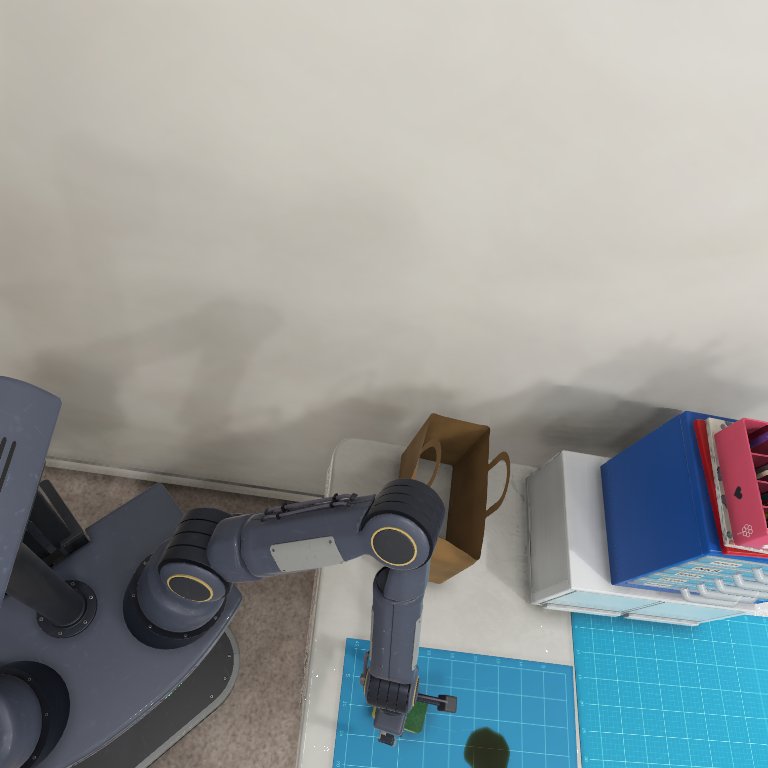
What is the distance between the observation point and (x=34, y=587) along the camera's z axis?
0.784m

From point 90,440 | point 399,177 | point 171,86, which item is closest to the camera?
point 171,86

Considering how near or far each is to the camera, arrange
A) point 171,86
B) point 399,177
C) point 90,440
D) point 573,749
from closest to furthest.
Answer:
point 171,86, point 399,177, point 573,749, point 90,440

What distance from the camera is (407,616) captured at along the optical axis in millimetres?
865

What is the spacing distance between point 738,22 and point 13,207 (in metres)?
0.999

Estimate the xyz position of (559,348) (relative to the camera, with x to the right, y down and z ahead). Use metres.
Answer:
(0.336, -0.068, 1.234)

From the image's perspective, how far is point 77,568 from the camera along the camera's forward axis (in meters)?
1.077

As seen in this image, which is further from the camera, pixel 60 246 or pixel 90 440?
pixel 90 440

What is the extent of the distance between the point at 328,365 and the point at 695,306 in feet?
2.305

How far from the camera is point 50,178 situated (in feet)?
3.062

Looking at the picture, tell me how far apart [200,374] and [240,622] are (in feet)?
2.953

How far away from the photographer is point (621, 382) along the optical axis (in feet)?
4.365

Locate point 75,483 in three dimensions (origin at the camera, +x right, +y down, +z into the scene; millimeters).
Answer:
(-965, 311, 2015)

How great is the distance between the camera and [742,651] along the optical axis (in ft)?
4.822

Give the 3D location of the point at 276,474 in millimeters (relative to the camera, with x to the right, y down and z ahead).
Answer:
(-329, 277, 1971)

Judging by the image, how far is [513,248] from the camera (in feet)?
3.261

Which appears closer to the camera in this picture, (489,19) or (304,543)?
(489,19)

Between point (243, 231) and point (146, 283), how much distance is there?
25.3cm

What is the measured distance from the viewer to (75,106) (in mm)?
818

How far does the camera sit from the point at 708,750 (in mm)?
1351

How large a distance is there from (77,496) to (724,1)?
2.009 m

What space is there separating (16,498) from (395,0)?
59.6 cm
